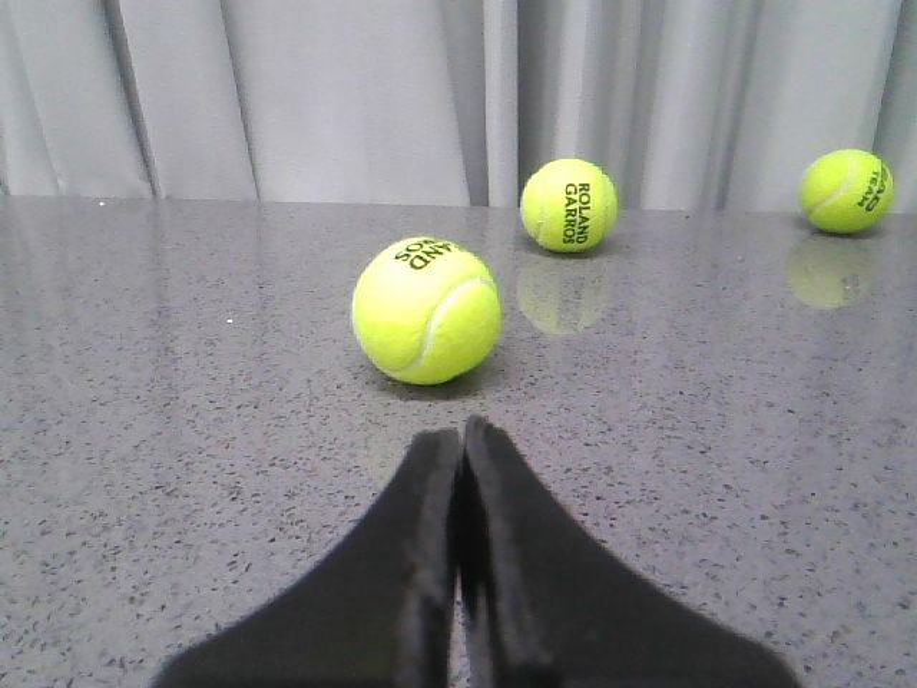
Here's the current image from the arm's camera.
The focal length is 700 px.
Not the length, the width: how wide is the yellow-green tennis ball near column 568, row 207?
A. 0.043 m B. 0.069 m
B.

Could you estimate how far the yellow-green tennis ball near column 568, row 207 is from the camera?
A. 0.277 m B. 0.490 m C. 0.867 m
B.

